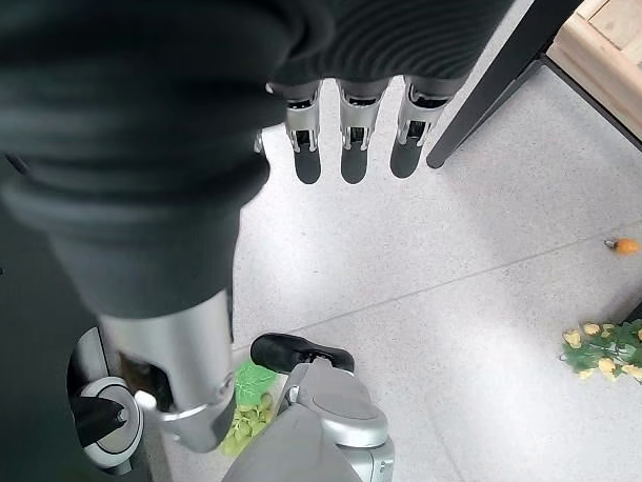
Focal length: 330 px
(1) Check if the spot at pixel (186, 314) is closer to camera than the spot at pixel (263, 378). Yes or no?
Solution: yes
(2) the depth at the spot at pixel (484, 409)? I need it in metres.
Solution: ~0.590 m
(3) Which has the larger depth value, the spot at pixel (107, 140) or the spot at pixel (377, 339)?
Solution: the spot at pixel (377, 339)
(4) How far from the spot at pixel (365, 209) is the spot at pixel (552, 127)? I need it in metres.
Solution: ~0.398 m
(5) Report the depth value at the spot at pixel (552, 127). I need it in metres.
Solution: ~0.680 m
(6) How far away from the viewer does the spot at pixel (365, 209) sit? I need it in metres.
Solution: ~0.664 m
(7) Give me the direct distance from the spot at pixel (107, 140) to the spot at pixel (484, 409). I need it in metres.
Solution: ~0.708 m
